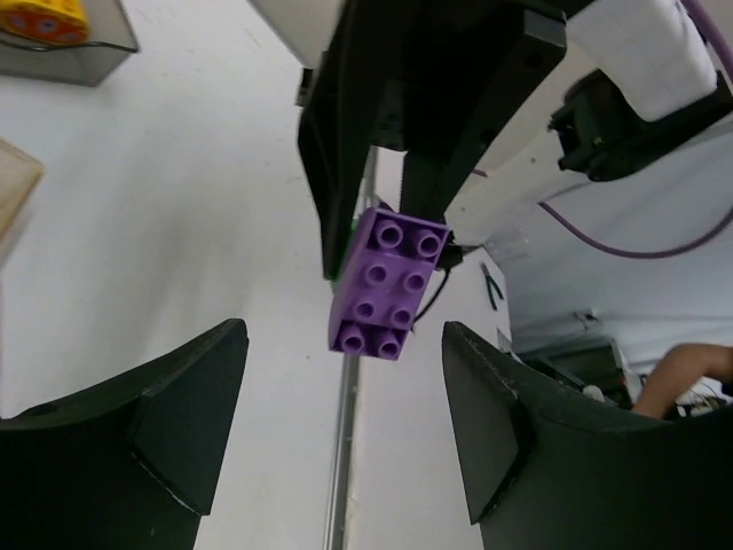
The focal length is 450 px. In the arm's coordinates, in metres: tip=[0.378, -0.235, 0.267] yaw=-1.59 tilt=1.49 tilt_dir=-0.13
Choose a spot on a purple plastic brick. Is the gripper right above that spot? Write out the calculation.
Purple plastic brick: pixel (395, 249)
Spot straight below the gripper: (34, 433)
Offset right in the picture: about 0.018 m
Offset up in the picture: about 0.037 m
Picture right, in the arm's axes = (cos(yaw), sin(yaw)) = (cos(-1.59), sin(-1.59)) = (-0.019, -1.000)
Picture up, in the arm's axes = (-sin(yaw), cos(yaw)) = (1.000, -0.019)
Move = offset right * picture right + offset up * picture up = 0.018 * (-0.019, -1.000) + 0.037 * (1.000, -0.019) = (0.037, -0.019) m
New position = tip + move = (0.378, -0.235) + (0.037, -0.019) = (0.415, -0.254) m
Length of the move = sqrt(0.037^2 + (-0.019)^2) = 0.042 m
Lined up (within 0.02 m)? 0.042 >= 0.02, so no
